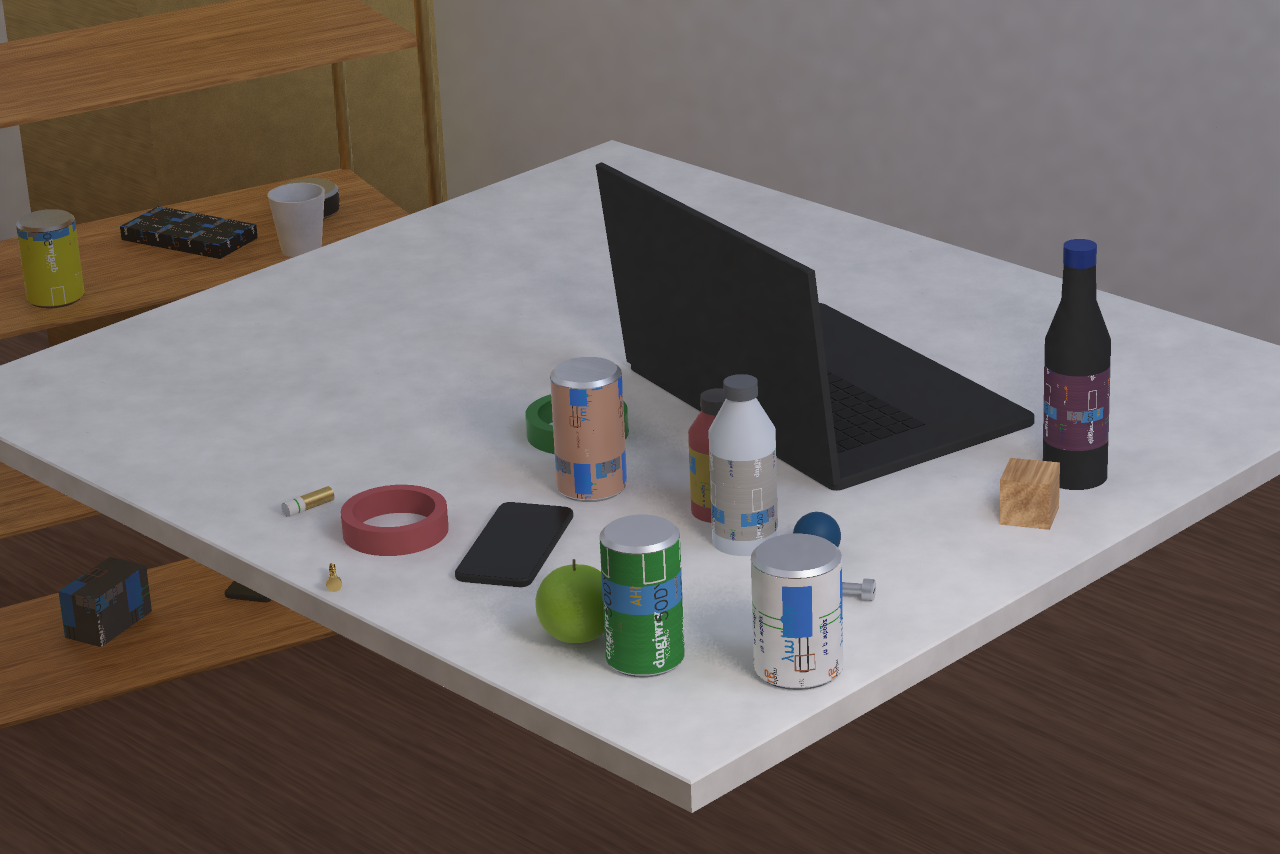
Tell me whether the cube located at (1029, 493) is closer to the camera than the spot at (878, 114). Format: JSON Answer: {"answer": true}
ok so the spot at (724, 79) and the laptop located at (770, 331), which one is further away from the camera in this shot
Format: JSON Answer: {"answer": "spot at (724, 79)"}
What's the depth to the spot at (591, 593)? I need it in feet. Roughly is fine. Format: JSON Answer: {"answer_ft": 8}
